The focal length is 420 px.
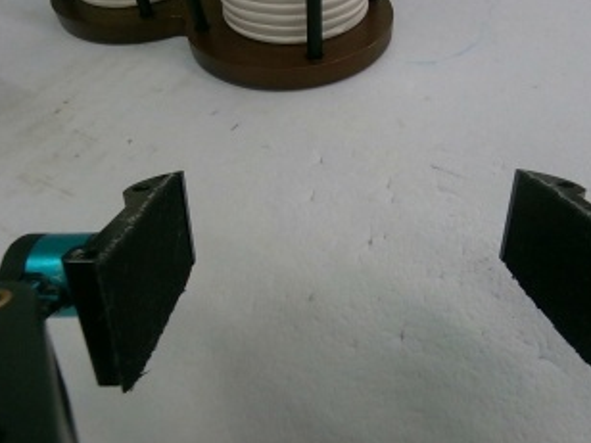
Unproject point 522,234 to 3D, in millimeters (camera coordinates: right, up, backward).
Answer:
(52, -3, -93)

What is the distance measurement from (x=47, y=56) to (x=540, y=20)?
26.5 cm

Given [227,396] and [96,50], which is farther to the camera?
[96,50]

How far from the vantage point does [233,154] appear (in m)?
0.168

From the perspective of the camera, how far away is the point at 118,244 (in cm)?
6.9

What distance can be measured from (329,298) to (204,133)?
0.094m

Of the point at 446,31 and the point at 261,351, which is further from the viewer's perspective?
the point at 446,31

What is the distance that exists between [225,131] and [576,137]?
14.2 cm

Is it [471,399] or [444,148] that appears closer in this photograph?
[471,399]

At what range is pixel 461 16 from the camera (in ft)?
0.732

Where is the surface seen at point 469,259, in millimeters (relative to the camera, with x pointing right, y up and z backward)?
(55, -12, -129)

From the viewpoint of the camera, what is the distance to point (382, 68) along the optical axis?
0.650ft

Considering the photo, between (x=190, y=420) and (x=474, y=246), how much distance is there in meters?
0.098

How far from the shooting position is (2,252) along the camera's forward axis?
14.7 centimetres

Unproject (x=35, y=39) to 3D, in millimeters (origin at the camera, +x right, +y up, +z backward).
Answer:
(-147, 104, -241)

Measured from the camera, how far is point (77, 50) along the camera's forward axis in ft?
0.753

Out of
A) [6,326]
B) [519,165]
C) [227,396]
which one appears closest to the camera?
[6,326]

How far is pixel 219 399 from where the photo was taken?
0.110m

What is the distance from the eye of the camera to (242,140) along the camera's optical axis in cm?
17.3

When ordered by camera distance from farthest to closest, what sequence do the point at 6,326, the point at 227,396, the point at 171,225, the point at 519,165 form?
the point at 519,165
the point at 227,396
the point at 171,225
the point at 6,326

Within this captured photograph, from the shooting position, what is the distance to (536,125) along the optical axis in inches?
6.48

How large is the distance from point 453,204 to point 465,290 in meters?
0.034

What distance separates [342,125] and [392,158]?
0.028 metres
